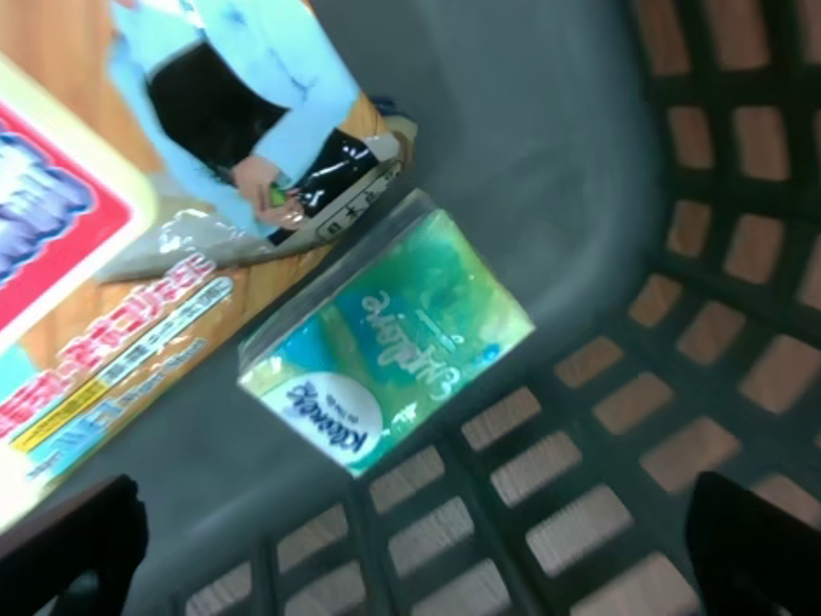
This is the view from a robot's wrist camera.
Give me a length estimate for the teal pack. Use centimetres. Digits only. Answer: 7.1
